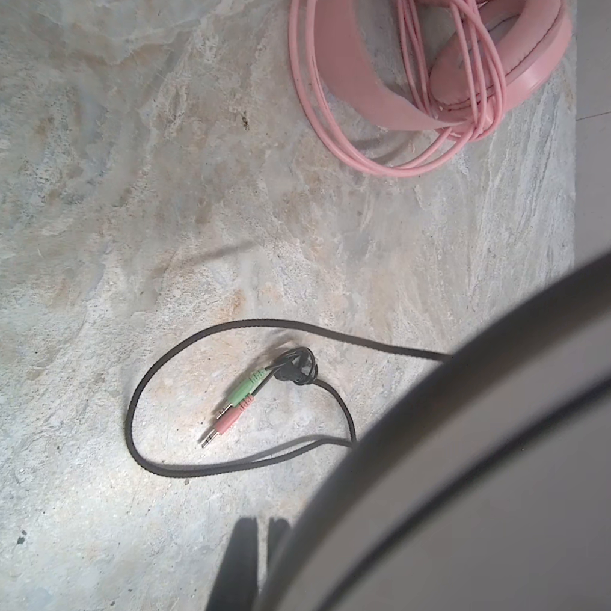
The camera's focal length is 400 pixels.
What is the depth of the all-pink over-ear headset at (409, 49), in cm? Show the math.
Physical size ≈ 20.9 cm
Endpoints: (290, 49), (566, 49)
Size in the image = 566 − 290 = 276 px
Depth = focal length × physical size / size in the image = 400 × 20.9 / 276 = 30.3 cm
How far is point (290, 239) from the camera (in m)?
0.31
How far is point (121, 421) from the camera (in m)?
0.25
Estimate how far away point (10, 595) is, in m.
0.23
